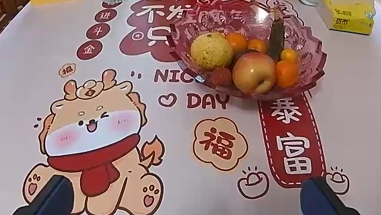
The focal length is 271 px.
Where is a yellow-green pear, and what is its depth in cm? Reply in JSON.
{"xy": [211, 50], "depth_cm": 40.1}
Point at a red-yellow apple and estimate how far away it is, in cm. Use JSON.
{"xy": [254, 71], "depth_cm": 36.7}
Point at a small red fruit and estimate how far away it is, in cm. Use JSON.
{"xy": [223, 76], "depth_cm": 40.1}
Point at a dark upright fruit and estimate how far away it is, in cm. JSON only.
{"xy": [275, 38], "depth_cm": 47.2}
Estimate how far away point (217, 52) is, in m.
0.401
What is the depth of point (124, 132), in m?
0.405
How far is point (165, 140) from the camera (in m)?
0.396
